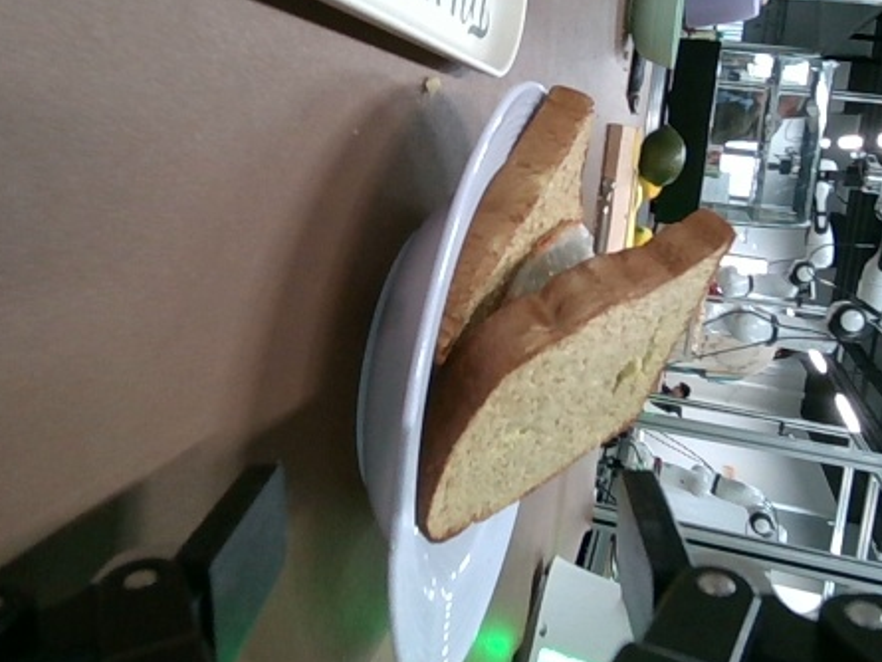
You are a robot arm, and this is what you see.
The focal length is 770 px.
Figure out the three-component gripper-frame offset to the slice @ (530,199). In centimetres, please. -> Right: 2.0 cm, then up: 6.6 cm, then forward: 10.4 cm.
How far should the fingers shift up or down, in the wrist frame, to be in line with the white plate @ (442,583)? In centimetres, please. -> Down: 7.4 cm.
Tell me the sideways offset of the white plate @ (442,583) relative to the end effector. In centimetres, please. -> Left: 1.1 cm.
How far is the white plate @ (442,583) beyond where the jaws currently end, along the gripper axis? In centimetres, please. -> 10.9 cm.
